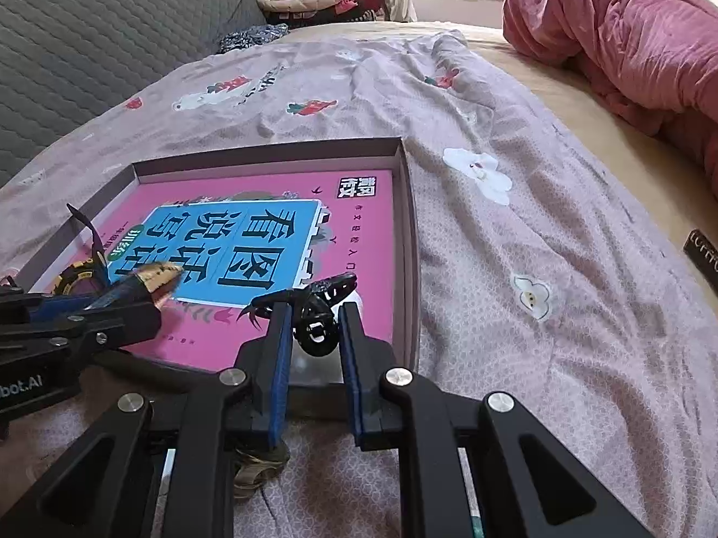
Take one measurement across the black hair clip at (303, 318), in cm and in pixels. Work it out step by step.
Physical span ≈ 2.7 cm
Endpoints: (295, 287), (313, 356)
Apparent span = √((313 − 295)² + (356 − 287)²) = 71 px
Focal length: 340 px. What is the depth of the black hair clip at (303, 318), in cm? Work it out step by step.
Depth = focal length × physical span ÷ apparent span = 340 × 2.7 ÷ 71 = 12.9 cm
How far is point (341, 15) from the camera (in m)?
1.57
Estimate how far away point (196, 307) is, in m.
0.19
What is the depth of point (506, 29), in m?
0.74
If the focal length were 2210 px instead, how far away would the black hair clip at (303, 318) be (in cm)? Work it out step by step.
Depth = focal length × physical span ÷ apparent span = 2210 × 2.7 ÷ 71 = 84.0 cm
